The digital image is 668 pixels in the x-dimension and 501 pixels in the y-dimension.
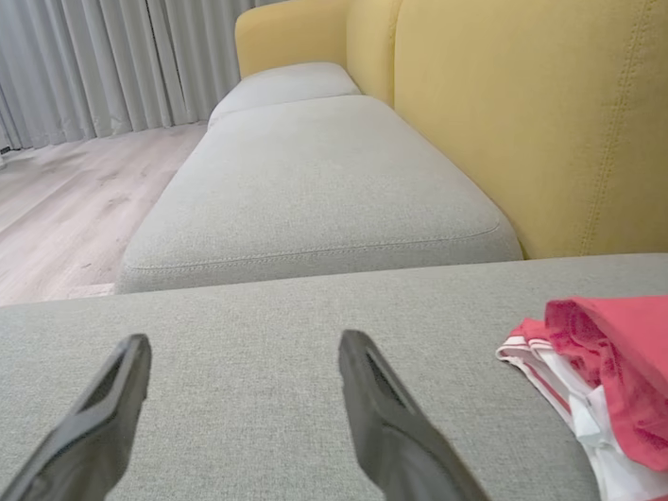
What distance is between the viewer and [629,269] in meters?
0.46

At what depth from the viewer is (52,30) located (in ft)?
10.38

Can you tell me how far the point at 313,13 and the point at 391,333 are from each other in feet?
8.64

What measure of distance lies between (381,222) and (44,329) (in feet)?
1.39

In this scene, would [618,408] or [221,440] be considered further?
[221,440]

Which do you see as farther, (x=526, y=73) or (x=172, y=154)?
(x=172, y=154)

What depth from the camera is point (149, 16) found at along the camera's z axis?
10.590 ft

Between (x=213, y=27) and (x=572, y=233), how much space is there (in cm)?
329.3

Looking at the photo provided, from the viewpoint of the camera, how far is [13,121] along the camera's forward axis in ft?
10.94

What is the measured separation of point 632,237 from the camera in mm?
573

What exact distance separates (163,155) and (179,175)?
1868mm

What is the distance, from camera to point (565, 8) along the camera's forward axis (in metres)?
0.59

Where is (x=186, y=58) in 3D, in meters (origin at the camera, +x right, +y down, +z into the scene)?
(-1.046, -1.366, 3.358)

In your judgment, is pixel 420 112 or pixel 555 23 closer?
pixel 555 23

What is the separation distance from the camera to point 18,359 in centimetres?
34.4

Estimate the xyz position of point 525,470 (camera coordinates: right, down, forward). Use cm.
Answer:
(9.6, 11.1, 24.6)

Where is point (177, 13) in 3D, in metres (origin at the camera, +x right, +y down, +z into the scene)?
(-1.070, -1.618, 3.244)

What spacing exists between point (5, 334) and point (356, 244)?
1.364 feet

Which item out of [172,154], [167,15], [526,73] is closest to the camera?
[526,73]

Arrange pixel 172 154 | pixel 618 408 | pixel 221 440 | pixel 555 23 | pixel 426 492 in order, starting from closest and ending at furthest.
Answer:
1. pixel 426 492
2. pixel 618 408
3. pixel 221 440
4. pixel 555 23
5. pixel 172 154

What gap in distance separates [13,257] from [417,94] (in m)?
1.41

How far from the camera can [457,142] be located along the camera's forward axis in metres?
0.95

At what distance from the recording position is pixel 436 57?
1098 mm
